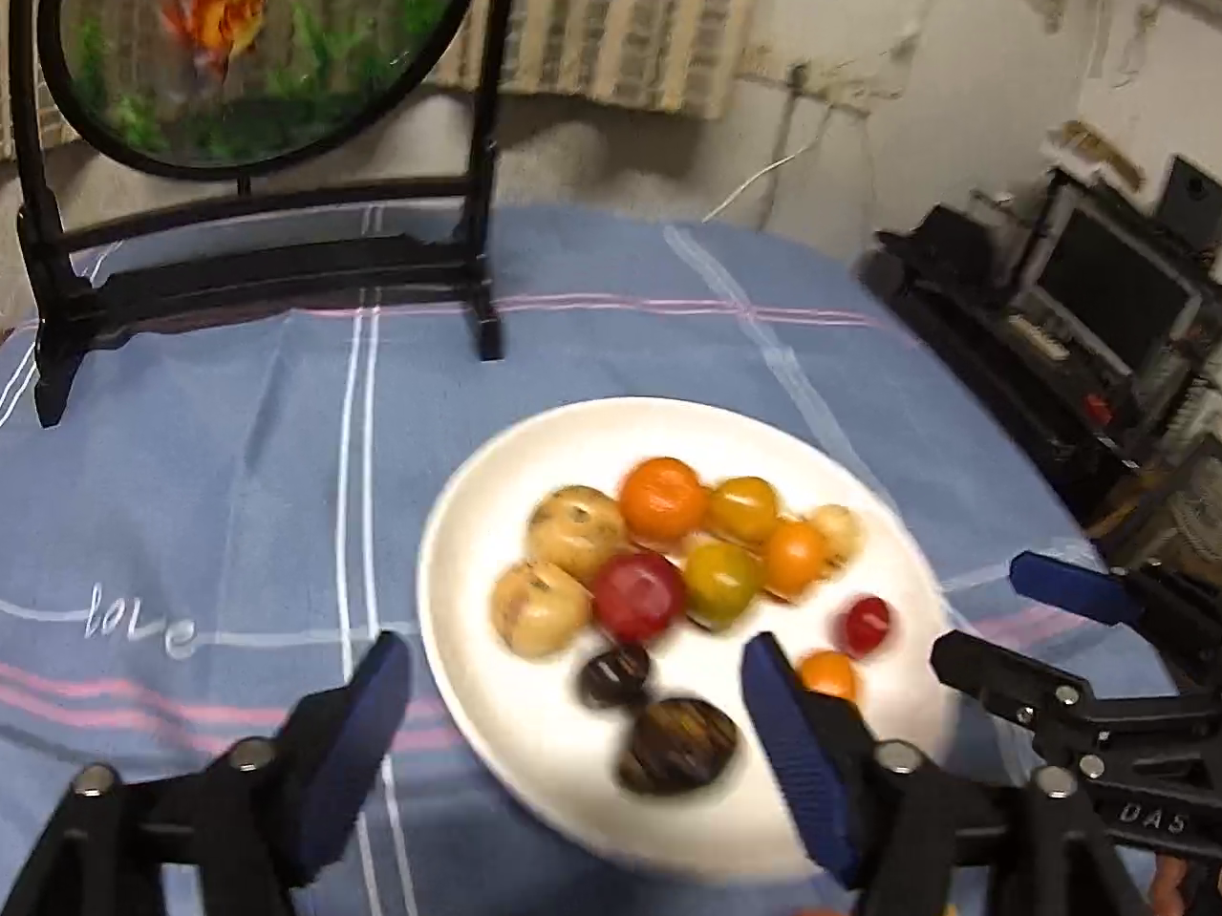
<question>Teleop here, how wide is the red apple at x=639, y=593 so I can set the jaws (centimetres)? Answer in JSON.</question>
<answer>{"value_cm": 3.7}</answer>
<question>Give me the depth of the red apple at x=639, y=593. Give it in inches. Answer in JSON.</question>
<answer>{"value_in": 8.9}</answer>
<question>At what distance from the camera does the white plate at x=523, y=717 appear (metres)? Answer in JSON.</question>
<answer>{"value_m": 0.214}</answer>
